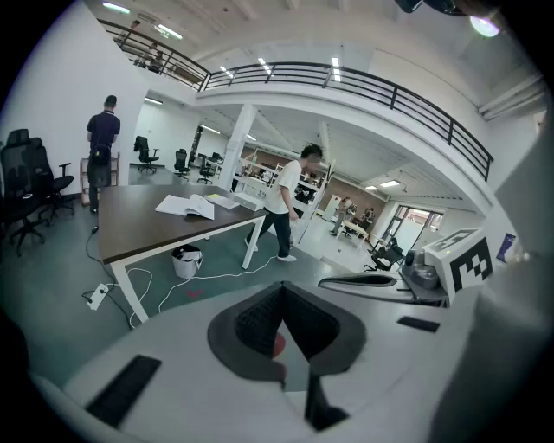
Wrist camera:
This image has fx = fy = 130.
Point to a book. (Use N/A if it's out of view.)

(187,206)

